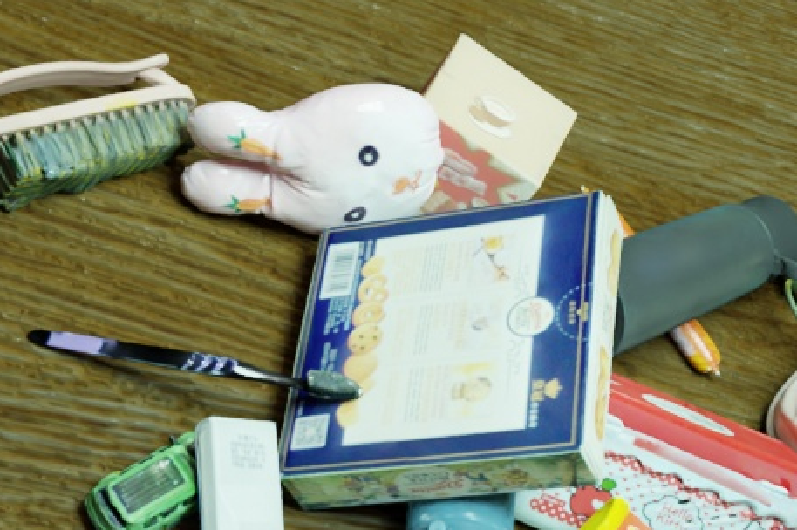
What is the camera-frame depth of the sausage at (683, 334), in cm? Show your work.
Edge pixels: (619, 225), (719, 375)
True size across the view ≈ 12.6 cm
Apparent size = √((719 - 619)² + (375 - 225)²) = 180 px
Focal length ≈ 1600 px
Depth = focal length · true size / apparent size = 1600 · 12.6 / 180 = 112.0 cm
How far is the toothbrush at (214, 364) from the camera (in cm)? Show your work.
Edge pixels: (31, 330), (360, 391)
True size across the view ≈ 18.5 cm
Apparent size = √((360 - 31)² + (391 - 330)²) = 335 px
Depth = focal length · true size / apparent size = 1600 · 18.5 / 335 = 88.4 cm
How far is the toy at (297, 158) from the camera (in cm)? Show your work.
Edge pixels: (181, 178), (442, 144)
True size across the view ≈ 16.0 cm
Apparent size = √((442 - 181)² + (178 - 144)²) = 263 px
Depth = focal length · true size / apparent size = 1600 · 16.0 / 263 = 97.3 cm
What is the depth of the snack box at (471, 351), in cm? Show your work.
Edge pixels: (296, 349), (614, 349)
True size across the view ≈ 18.2 cm
Apparent size = 614 - 296 = 318 px
Depth = focal length · true size / apparent size = 1600 · 18.2 / 318 = 91.6 cm
